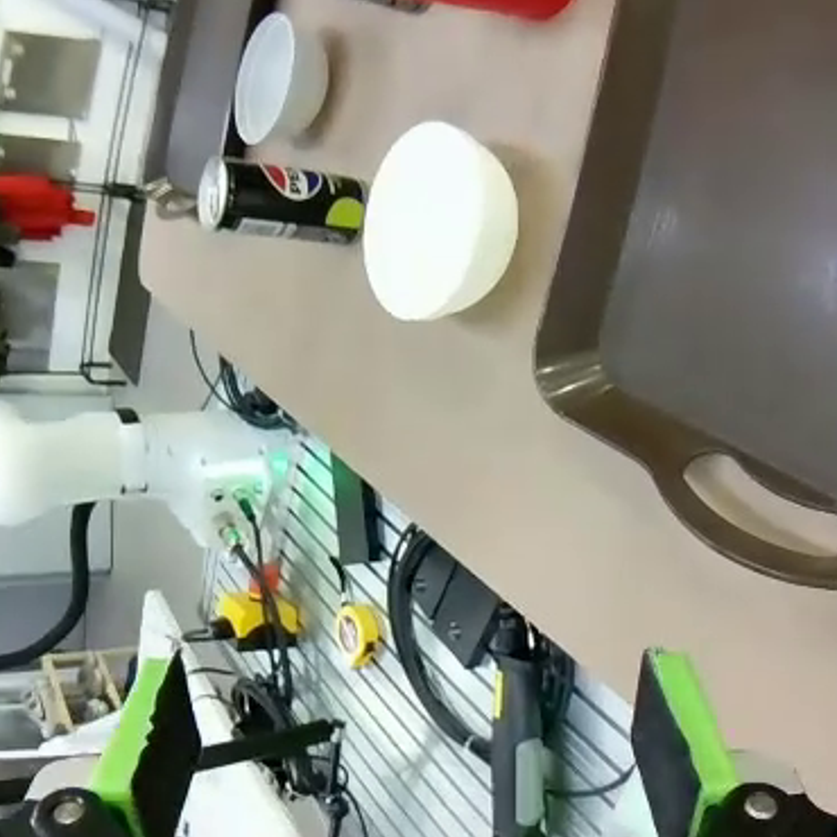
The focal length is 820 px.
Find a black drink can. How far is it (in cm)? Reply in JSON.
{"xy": [259, 200], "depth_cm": 54.2}
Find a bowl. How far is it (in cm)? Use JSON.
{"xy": [283, 80], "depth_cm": 63.8}
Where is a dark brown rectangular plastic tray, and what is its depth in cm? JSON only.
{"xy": [835, 274], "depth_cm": 29.0}
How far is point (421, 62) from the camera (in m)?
0.531
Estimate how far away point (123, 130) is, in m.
3.939
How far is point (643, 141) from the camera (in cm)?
36.9
